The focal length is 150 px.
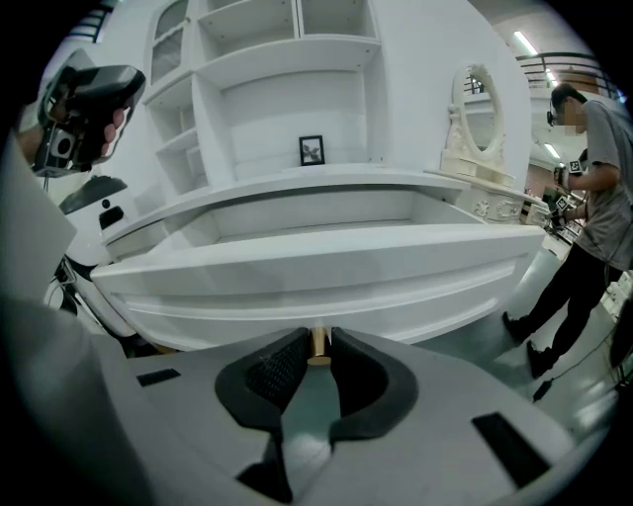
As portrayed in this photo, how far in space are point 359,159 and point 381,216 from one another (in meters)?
0.538

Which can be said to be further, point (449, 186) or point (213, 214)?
point (213, 214)

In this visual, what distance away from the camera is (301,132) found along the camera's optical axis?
64.0 centimetres

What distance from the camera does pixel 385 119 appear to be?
442 millimetres

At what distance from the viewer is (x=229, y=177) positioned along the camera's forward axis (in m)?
0.653

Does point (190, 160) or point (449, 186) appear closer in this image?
point (449, 186)

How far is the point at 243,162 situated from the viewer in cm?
68.8

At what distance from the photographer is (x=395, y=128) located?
63.4cm

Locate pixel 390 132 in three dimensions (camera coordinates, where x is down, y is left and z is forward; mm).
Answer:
(-461, -271, 451)

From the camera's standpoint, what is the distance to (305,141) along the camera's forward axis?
656 mm

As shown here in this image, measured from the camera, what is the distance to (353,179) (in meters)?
0.206

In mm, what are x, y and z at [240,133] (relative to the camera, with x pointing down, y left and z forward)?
(-627, 408, 611)

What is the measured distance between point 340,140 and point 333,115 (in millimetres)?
140

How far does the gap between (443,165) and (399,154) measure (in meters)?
0.333

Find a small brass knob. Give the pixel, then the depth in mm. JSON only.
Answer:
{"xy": [317, 346], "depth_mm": 99}

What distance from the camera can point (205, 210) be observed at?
0.327 meters

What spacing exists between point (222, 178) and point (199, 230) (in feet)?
1.455

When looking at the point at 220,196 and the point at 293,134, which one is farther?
the point at 293,134

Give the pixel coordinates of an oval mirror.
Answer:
[478,100]
